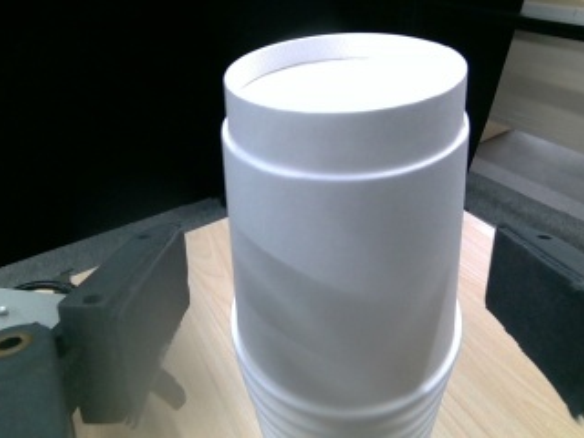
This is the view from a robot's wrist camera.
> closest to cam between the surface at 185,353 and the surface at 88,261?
The surface at 185,353, I think.
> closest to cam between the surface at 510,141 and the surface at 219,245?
The surface at 219,245, I think.
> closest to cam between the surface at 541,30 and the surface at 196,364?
The surface at 196,364, I think.
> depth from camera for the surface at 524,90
Its depth is about 153.8 centimetres.
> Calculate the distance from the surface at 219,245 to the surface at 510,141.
approx 207.0 centimetres
